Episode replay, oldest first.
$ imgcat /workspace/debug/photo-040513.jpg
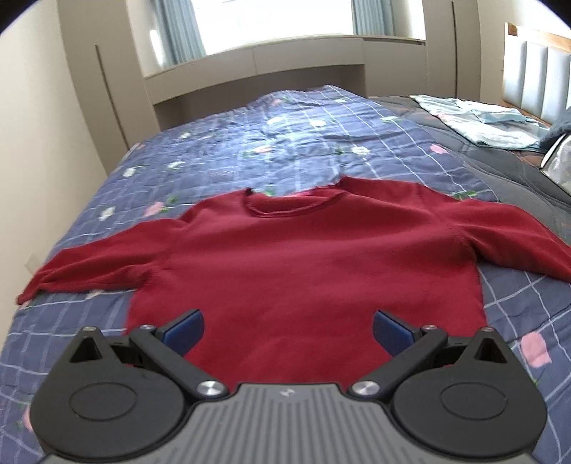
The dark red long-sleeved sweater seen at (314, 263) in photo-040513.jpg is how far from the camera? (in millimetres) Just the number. 288
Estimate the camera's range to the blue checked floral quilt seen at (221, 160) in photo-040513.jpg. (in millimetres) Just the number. 630
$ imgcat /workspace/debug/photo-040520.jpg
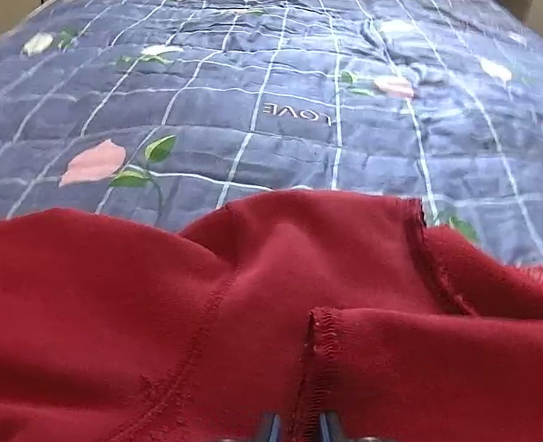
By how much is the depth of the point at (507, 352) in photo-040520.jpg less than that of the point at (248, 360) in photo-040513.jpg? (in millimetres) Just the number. 59
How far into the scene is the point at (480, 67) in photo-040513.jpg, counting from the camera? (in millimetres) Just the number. 1278
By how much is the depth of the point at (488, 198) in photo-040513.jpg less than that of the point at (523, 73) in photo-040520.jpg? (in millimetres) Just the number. 195
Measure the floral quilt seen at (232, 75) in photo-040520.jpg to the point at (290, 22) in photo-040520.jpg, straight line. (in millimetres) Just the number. 236
